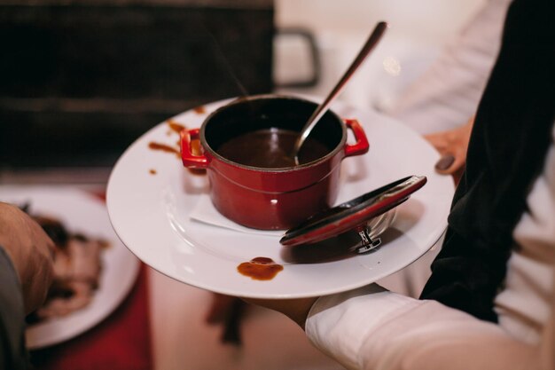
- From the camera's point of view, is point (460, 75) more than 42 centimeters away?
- Yes
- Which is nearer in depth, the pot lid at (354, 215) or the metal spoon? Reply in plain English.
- Looking at the pot lid at (354, 215) and the metal spoon, what sits nearer the lens is the pot lid.
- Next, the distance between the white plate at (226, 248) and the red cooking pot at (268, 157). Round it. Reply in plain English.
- The actual distance between the white plate at (226, 248) and the red cooking pot at (268, 157) is close to 9 centimeters.
